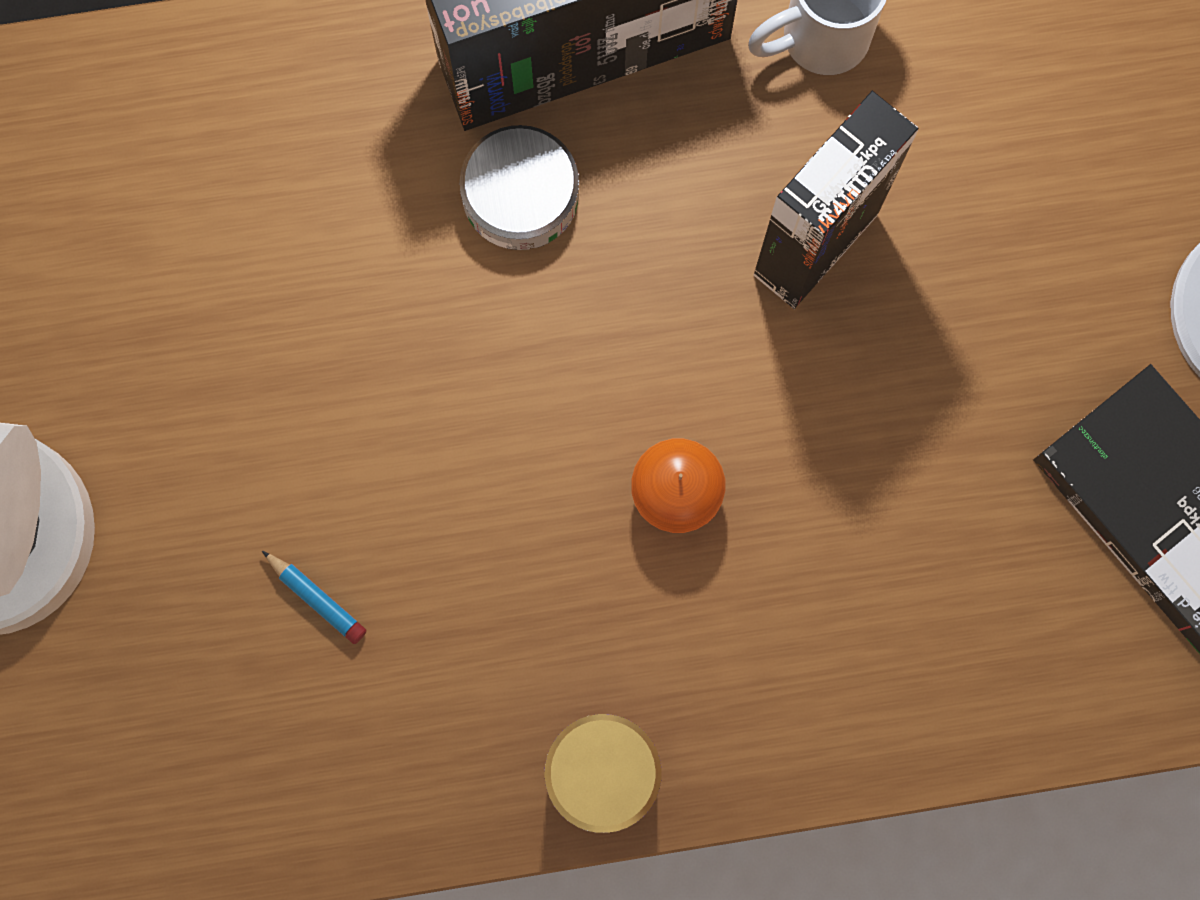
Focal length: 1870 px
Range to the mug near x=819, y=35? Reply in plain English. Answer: It's roughly 1.32 meters from the lens.
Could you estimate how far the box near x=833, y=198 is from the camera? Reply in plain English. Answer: 1.18 meters, roughly.
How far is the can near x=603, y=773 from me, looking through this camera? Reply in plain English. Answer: Roughly 1.18 meters from the viewpoint.
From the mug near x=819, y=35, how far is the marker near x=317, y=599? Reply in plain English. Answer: Around 0.53 meters.
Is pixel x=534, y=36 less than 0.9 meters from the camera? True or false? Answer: False
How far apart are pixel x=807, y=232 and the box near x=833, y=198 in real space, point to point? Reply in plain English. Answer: Around 0.03 meters, point to point.
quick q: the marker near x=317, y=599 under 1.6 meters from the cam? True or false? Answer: True
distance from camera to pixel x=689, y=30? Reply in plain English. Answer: 1.34 meters or so.
